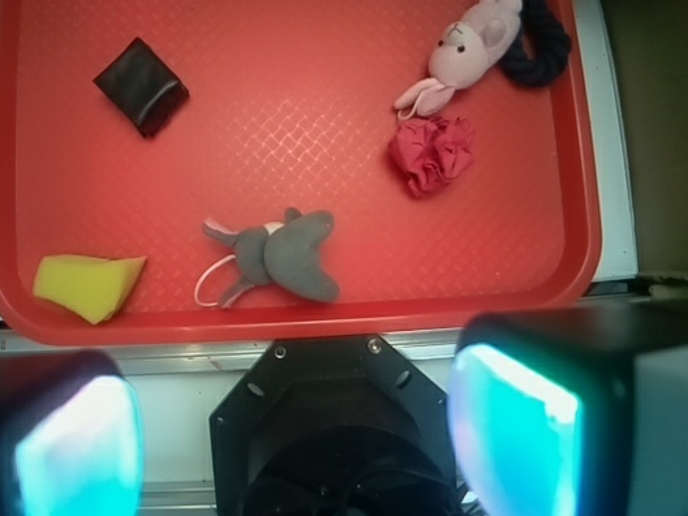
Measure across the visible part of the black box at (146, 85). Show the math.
Physical size ≈ 4.1 cm
Edges: (120, 110), (167, 67)
Size in the image = √((167 − 120)² + (110 − 67)²) = 64 px
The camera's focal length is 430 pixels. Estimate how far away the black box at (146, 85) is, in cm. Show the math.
Distance = focal length × physical size / size in the image = 430 × 4.1 / 64 = 27.5 cm
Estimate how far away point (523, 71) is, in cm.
28.1
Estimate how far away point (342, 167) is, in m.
0.288
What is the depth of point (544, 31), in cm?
27.6
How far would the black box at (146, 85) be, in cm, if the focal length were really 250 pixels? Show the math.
Distance = focal length × physical size / size in the image = 250 × 4.1 / 64 = 16.0 cm
